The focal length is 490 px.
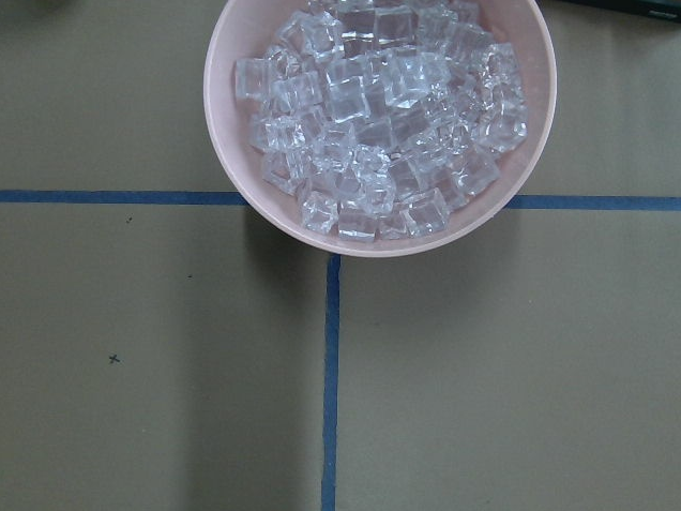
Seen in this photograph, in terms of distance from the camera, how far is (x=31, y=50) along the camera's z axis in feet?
1.307

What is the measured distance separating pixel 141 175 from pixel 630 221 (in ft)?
1.229

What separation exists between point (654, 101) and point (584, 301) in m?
0.162

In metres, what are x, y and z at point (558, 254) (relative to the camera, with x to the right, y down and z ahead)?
(0.163, -0.001, 0.370)

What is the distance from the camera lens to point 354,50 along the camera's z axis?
1.072ft

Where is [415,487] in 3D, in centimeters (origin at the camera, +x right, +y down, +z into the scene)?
(5.5, 17.1, 36.4)

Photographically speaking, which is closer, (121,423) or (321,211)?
(321,211)

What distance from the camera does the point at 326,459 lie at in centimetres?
36.8

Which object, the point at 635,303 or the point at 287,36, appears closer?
the point at 287,36

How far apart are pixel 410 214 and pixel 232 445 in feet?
0.711

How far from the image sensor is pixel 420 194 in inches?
12.53

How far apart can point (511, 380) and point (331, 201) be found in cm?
18.9

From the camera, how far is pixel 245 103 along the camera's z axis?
0.321m

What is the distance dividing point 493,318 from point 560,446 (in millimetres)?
104

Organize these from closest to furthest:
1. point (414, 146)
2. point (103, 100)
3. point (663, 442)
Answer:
point (414, 146), point (663, 442), point (103, 100)

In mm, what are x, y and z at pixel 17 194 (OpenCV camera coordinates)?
(-256, -48, 391)

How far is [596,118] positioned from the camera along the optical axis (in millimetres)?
375

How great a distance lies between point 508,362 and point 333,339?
131 mm

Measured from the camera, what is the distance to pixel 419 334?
1.217ft

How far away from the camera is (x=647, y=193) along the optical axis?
0.370 meters

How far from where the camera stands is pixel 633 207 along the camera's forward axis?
37.0 cm

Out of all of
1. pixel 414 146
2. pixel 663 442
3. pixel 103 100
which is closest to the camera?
pixel 414 146

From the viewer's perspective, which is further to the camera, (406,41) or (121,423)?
(121,423)
